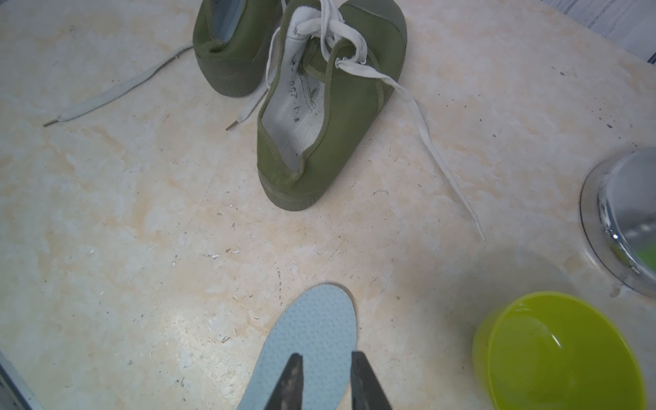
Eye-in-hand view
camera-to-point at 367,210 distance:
10.0 in.
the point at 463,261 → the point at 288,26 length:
10.2 in.
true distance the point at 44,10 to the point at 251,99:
12.3 in.
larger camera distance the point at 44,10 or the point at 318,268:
The point at 44,10.
